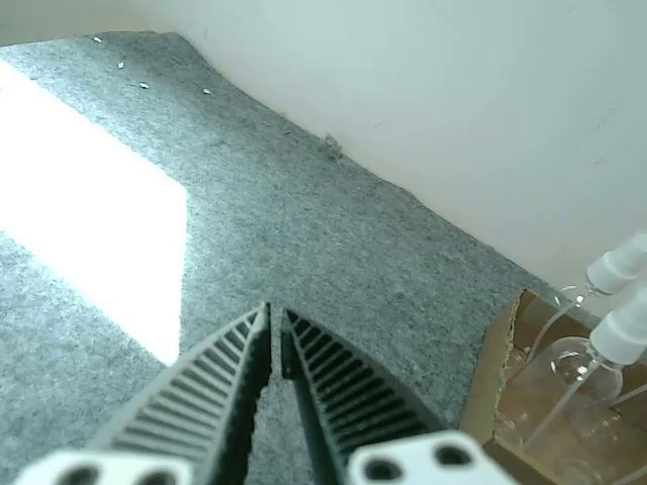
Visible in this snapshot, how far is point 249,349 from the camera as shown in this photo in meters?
0.105

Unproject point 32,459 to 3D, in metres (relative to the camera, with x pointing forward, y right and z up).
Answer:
(0.210, -0.133, -0.099)

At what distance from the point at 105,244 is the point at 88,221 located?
0.024 m

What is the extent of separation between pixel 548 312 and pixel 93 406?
317 mm

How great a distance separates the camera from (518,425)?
312 millimetres

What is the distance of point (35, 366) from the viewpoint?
0.779 feet

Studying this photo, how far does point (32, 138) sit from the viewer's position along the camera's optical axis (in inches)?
14.27

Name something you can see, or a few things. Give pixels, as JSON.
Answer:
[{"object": "box", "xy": [495, 375]}]

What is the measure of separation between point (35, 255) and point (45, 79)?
0.757 ft

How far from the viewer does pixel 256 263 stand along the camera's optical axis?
1.145 feet

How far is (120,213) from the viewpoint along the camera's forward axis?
333 millimetres

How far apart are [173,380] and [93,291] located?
0.216m

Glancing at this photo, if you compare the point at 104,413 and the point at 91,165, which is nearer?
the point at 104,413

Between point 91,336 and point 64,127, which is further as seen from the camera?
point 64,127

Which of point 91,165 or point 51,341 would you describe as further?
point 91,165

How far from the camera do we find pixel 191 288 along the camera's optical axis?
1.012 feet

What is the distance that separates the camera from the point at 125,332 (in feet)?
0.878

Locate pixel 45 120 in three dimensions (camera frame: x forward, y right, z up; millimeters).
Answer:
(383, -230, 105)
